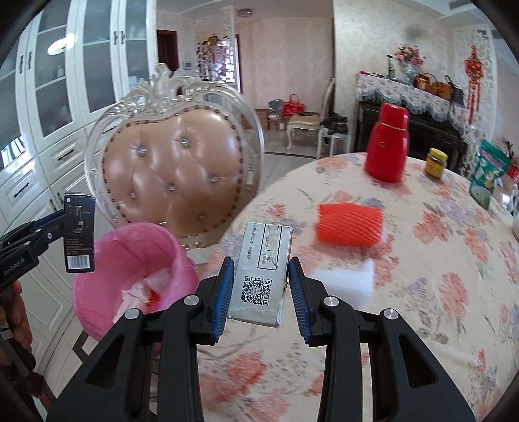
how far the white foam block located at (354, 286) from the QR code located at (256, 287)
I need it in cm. About 17.1 centimetres.
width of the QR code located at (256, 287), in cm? About 1.7 centimetres.
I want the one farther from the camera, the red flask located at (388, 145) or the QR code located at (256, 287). The red flask.
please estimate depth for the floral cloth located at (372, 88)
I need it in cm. About 162.6 centimetres.
